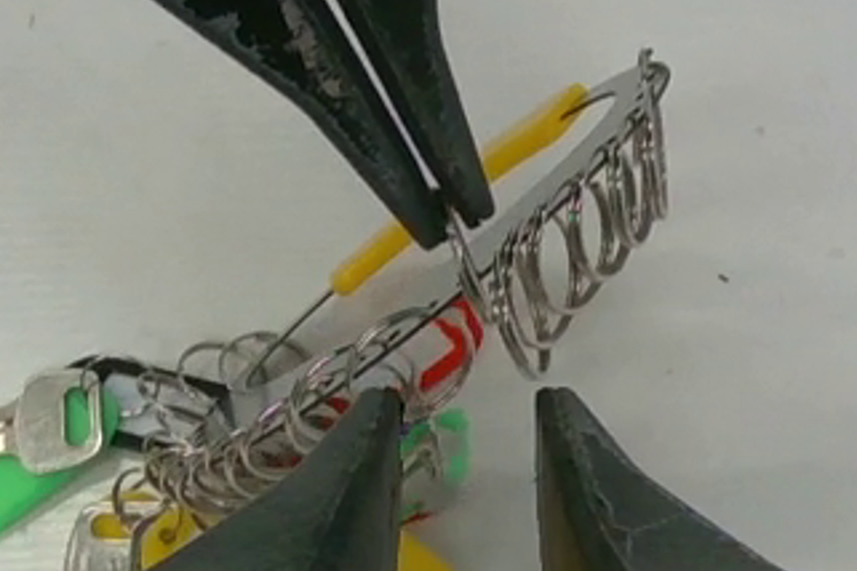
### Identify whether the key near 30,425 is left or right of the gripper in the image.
left

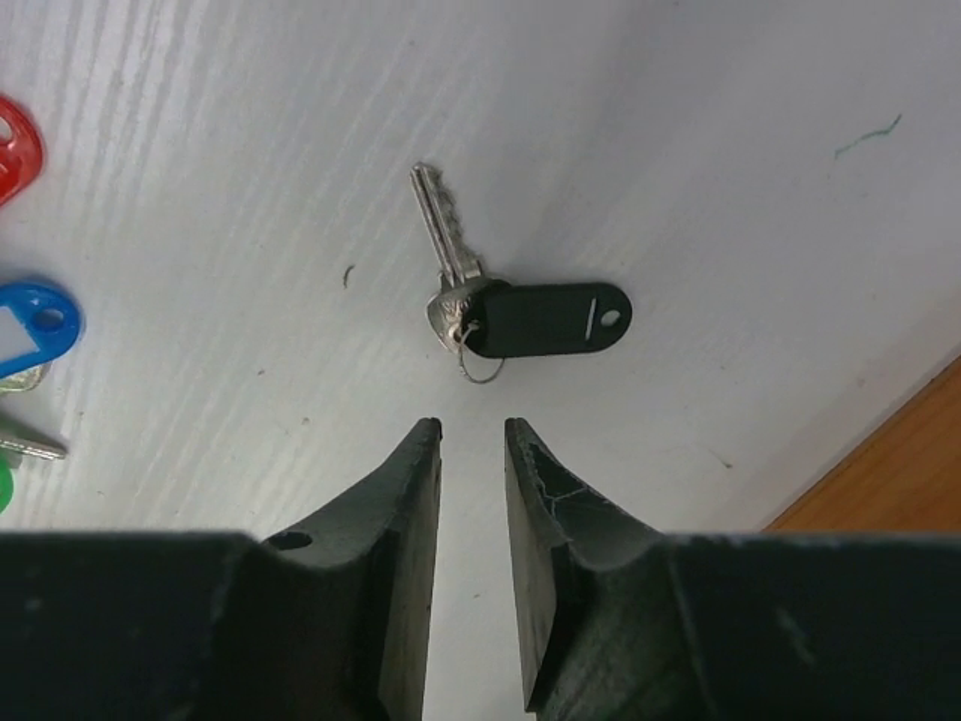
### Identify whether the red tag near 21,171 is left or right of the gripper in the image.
left

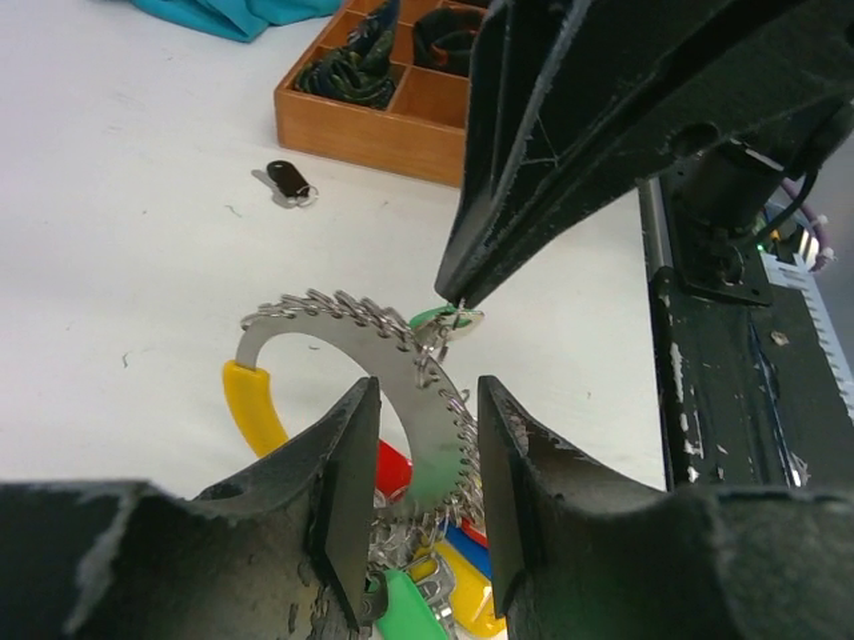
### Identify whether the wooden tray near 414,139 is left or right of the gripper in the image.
left

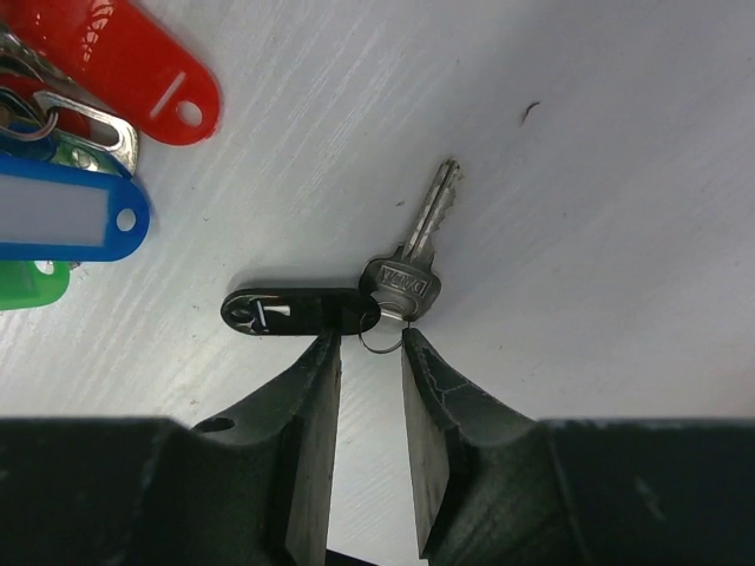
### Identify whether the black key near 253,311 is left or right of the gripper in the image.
left

